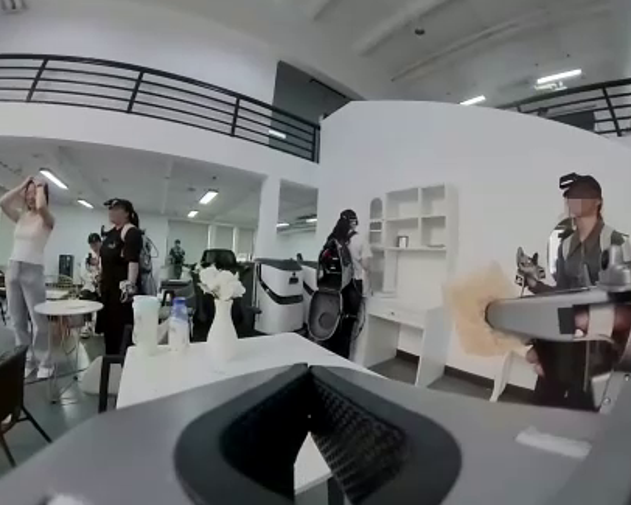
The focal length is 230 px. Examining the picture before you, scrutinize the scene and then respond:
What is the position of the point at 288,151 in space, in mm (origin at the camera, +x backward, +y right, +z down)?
(-3863, -464, -1757)

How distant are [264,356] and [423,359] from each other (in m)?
1.688

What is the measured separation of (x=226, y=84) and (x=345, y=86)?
233.8cm

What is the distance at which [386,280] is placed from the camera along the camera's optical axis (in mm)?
2568

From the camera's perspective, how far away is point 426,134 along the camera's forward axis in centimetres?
241.2

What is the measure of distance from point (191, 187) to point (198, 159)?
130.3 centimetres

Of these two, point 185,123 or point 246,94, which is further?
point 246,94

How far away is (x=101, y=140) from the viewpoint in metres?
2.078

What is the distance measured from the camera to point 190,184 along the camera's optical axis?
12.573 feet

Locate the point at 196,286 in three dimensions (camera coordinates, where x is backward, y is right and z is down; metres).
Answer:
(-2.017, -1.102, 0.320)

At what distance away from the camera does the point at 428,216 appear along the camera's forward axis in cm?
226.3

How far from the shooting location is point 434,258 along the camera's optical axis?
89.26 inches

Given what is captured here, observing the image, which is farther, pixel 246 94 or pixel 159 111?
pixel 246 94

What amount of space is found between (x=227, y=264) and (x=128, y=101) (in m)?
2.672

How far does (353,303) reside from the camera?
2.297 metres

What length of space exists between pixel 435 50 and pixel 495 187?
4067 mm

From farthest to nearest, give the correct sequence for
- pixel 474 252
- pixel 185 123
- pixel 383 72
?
pixel 383 72 → pixel 185 123 → pixel 474 252

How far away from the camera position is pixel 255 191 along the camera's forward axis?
4262 millimetres

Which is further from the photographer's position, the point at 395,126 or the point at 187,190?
the point at 187,190

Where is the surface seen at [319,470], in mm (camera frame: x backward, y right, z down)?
(-311, 10, 366)

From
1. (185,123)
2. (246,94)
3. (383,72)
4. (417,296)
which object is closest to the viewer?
(417,296)

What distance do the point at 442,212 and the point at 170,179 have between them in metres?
4.147

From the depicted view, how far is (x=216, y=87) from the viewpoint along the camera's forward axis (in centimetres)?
294.8
